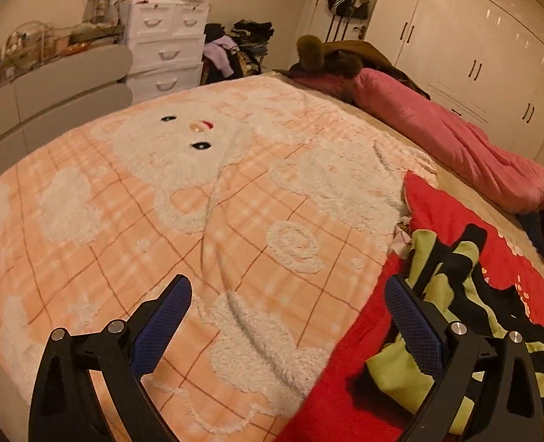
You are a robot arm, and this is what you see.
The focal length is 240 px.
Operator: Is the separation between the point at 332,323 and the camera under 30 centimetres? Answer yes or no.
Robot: yes
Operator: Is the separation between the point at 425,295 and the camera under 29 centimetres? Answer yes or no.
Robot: yes
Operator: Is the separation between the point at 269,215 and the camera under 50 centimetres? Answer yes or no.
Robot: yes
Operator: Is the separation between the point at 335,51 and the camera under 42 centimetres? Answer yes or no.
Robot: no
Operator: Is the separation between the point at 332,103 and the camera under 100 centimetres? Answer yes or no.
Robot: yes
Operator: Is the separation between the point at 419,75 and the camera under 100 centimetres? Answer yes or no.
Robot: no
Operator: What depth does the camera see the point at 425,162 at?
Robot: 55.3 centimetres
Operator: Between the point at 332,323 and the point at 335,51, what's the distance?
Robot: 89.4 centimetres
